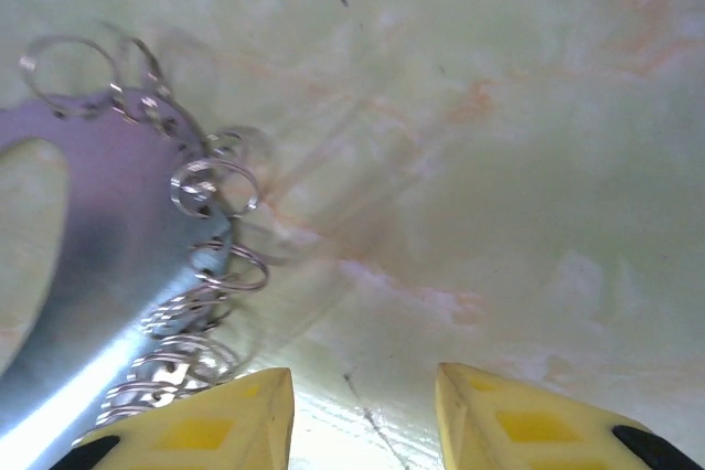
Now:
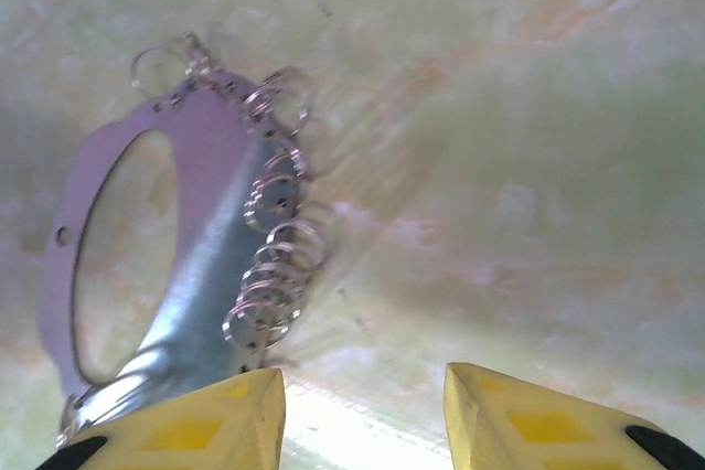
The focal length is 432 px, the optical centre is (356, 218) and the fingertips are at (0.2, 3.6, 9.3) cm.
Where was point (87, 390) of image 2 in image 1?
out of view
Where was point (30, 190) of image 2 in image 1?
out of view
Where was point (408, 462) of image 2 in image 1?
out of view
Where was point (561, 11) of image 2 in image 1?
[652, 38]
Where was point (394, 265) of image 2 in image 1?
[418, 347]
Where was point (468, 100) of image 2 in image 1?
[526, 142]
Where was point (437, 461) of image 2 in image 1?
out of view
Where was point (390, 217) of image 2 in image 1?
[416, 286]
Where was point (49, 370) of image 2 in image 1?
out of view
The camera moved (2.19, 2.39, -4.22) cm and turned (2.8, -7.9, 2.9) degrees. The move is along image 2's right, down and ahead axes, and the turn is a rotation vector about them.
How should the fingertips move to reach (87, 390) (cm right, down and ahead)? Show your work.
In image 1: out of view, so can't triangulate
Depth by eye ≈ 18.9 cm
Right of the camera ≈ -11.9 cm
Down from the camera ≈ 7.7 cm
Offset = (right, down, depth) − fingertips = (-11.9, 7.7, 18.9) − (0.2, 3.6, 9.3) = (-12.1, 4.1, 9.6) cm
Would the fingertips close on that exact spot? no
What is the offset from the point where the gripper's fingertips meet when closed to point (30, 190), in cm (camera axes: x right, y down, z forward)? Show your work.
In image 1: out of view, so can't triangulate
Depth by eye ≈ 20.3 cm
Right of the camera ≈ -15.6 cm
Down from the camera ≈ -1.3 cm
Offset = (right, down, depth) − fingertips = (-15.6, -1.3, 20.3) − (0.2, 3.6, 9.3) = (-15.8, -4.9, 11.0) cm
Would the fingertips close on that exact spot? no
